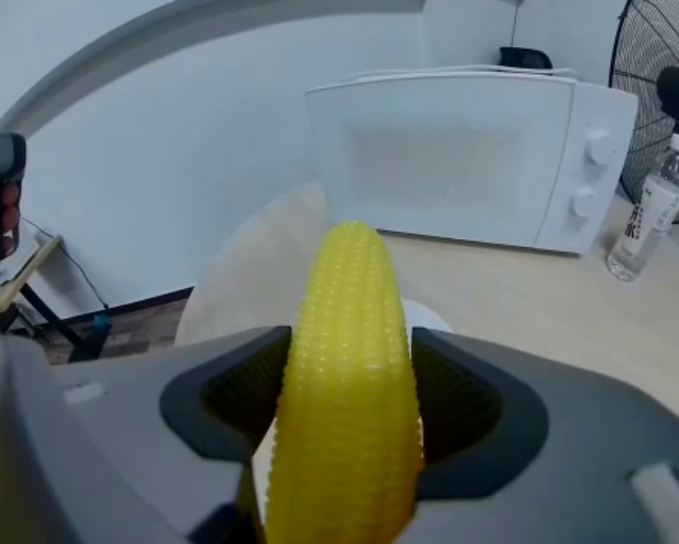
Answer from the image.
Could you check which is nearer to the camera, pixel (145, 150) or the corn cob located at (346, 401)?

the corn cob located at (346, 401)

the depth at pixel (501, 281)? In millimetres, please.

291 millimetres

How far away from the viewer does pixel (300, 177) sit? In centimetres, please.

111.9 centimetres

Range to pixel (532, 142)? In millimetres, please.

195 millimetres

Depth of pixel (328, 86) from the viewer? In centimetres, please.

25.2 centimetres

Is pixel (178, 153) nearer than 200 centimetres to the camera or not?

yes

